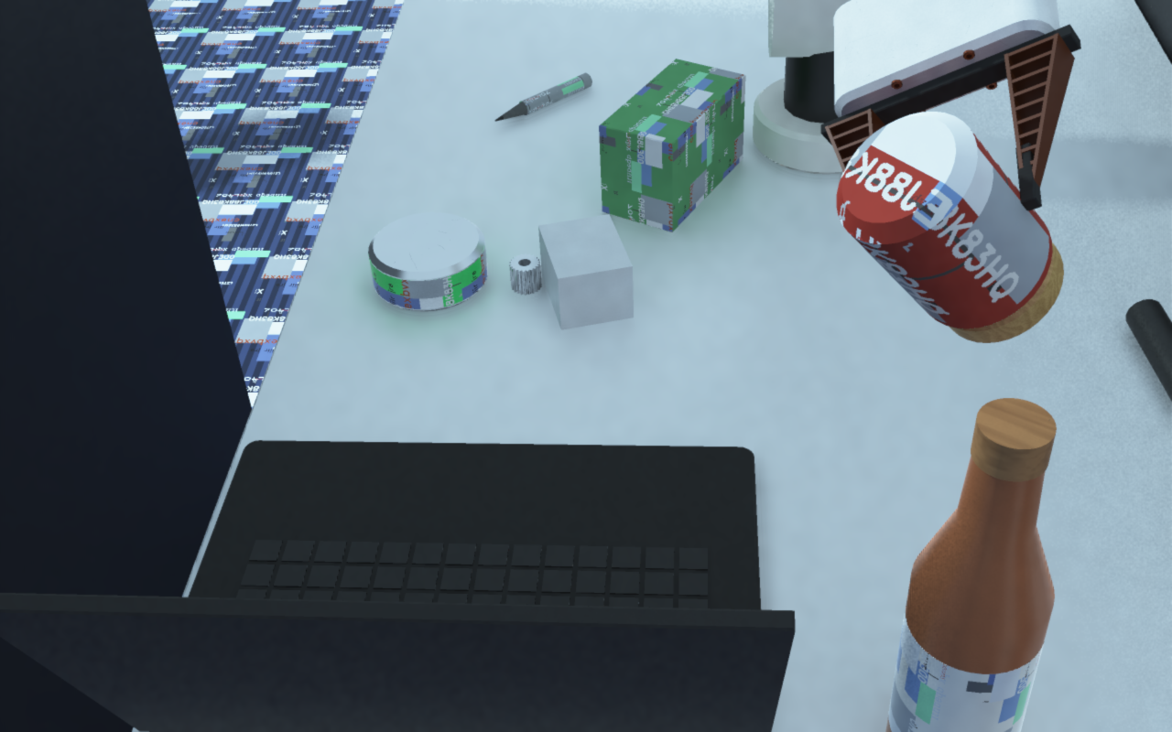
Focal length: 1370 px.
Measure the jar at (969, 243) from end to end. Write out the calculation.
Real span ≈ 10.8 cm
Opposite edges: (869, 138), (1041, 319)
Span in the image = √((1041 - 869)² + (319 - 138)²) = 250 px
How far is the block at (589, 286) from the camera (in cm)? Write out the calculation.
Real span ≈ 7.9 cm
Opposite edges: (578, 219), (596, 323)
Span in the image = √((596 - 578)² + (323 - 219)²) = 106 px
Depth = focal length × real span / span in the image = 1370 × 7.9 / 106 = 102.1 cm
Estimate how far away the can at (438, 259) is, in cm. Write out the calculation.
Real span ≈ 8.3 cm
Opposite edges: (371, 271), (486, 252)
Span in the image = √((486 - 371)² + (271 - 252)²) = 117 px
Depth = focal length × real span / span in the image = 1370 × 8.3 / 117 = 97.2 cm
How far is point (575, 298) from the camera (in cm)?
95.2
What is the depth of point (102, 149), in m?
1.37
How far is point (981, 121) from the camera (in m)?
1.17
